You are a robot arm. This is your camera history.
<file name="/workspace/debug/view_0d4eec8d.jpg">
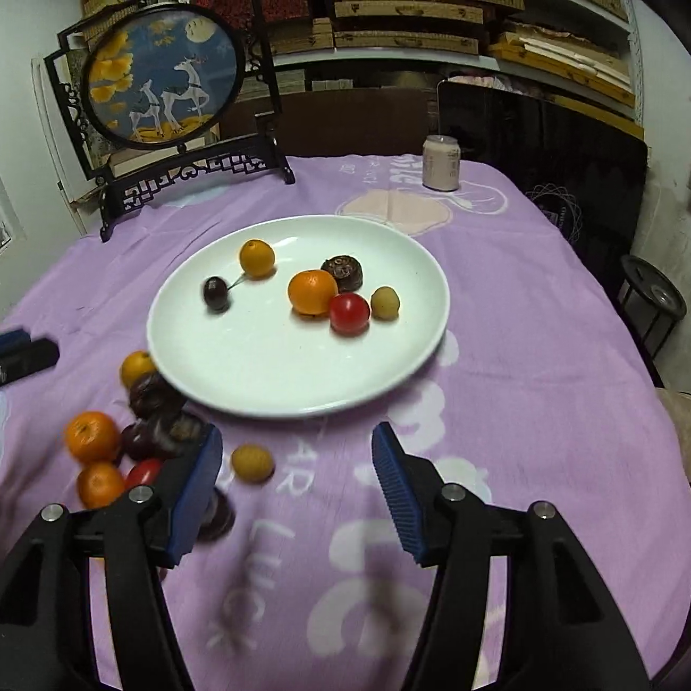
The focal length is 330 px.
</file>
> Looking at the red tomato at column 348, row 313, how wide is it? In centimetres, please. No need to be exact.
About 3cm.
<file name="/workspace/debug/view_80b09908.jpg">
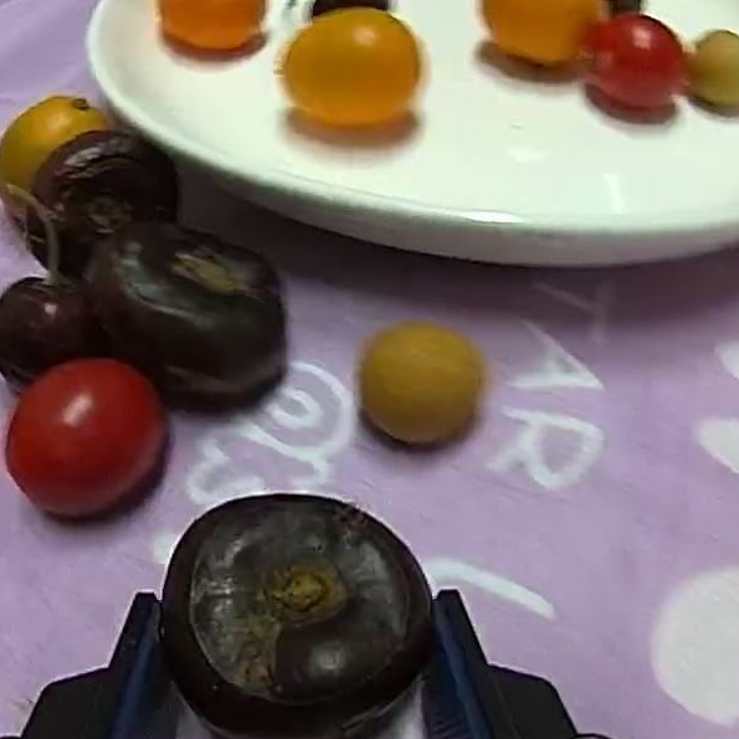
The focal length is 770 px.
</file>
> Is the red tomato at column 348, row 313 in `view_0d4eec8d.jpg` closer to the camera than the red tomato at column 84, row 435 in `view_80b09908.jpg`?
Nope.
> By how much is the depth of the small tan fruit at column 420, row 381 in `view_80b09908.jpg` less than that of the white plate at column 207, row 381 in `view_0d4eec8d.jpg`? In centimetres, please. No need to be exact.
10cm.
